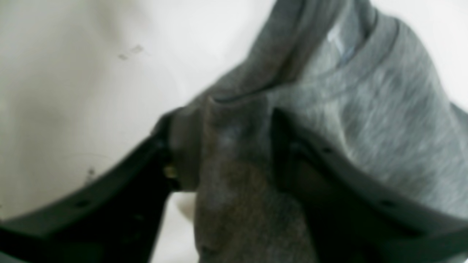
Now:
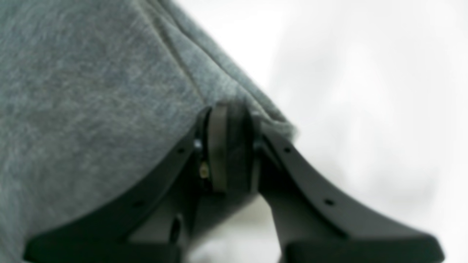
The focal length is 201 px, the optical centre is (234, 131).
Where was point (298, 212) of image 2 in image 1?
on the gripper
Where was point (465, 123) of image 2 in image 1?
out of view
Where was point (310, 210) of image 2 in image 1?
on the gripper
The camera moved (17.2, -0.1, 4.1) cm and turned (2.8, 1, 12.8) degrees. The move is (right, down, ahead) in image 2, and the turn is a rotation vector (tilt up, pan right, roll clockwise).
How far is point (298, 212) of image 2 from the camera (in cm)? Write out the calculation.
Match in image 1: it moves with the camera, so can't triangulate
Depth by eye ≈ 6.5 cm
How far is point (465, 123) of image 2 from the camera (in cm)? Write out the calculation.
Match in image 1: out of view, so can't triangulate
Depth by eye ≈ 13.7 cm
